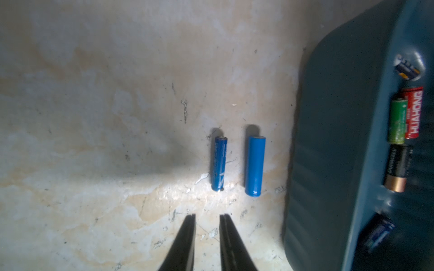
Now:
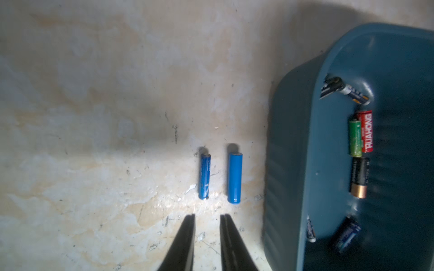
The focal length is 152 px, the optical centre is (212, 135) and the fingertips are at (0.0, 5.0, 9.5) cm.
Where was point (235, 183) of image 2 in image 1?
[256, 173]
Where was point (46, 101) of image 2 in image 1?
[20, 63]
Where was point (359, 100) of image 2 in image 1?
[408, 74]
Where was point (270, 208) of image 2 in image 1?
[297, 203]
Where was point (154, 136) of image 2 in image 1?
[159, 114]
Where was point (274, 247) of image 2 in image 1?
[299, 245]
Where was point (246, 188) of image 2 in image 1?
[266, 179]
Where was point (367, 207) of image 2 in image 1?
[405, 203]
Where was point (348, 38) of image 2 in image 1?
out of view
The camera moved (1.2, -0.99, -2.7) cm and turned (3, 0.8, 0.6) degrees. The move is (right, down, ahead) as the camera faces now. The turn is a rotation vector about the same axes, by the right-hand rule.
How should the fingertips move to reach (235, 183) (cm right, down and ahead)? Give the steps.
Same point in image 1: (256, 173)
Lens distortion: small
With the camera's turn undone = (256, 173) rotated by (-3, -0.8, -0.6) degrees = (255, 181)
Parallax in x = 255 − 235 = 20 px
Pixels from centre = 255 − 212 = 43 px
Depth = (focal length × move right − pixels from centre × move ahead) ÷ parallax = (152 × 1.2 − 43 × (-2.7)) ÷ 20 = (182.4 − (-116.1)) ÷ 20 = 298.5 ÷ 20 = 14.9 cm
Right of the camera ≈ 2.3 cm
Down from the camera ≈ 4.4 cm
From the fingertips = (right, down, depth) − fingertips = (2.3, 4.4, 14.9) − (0.0, 5.0, 9.5) = (2.3, -0.6, 5.4) cm
Would the fingertips close on that exact spot? no
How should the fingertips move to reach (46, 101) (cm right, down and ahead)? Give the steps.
Same point in image 1: (20, 63)
Lens distortion: small
With the camera's turn undone = (20, 63) rotated by (-3, -0.8, -0.6) degrees = (18, 73)
Parallax in x = 18 − 46 = -28 px
Pixels from centre = 18 − 212 = -194 px
Depth = (focal length × move right − pixels from centre × move ahead) ÷ parallax = (152 × 1.2 − (-194) × (-2.7)) ÷ (-28) = (182.4 − 523.8) ÷ (-28) = -341.4 ÷ (-28) = 12.2 cm
Right of the camera = (x − centre x) × depth ÷ focal length = (46 − 212) × 12.2 ÷ 152 = -13.3 cm
Down from the camera = (y − centre y) × depth ÷ focal length = (101 − 135) × 12.2 ÷ 152 = -2.7 cm
From the fingertips = (right, down, depth) − fingertips = (-13.3, -2.7, 12.2) − (0.0, 5.0, 9.5) = (-13.3, -7.7, 2.7) cm
Would the fingertips close on that exact spot? no
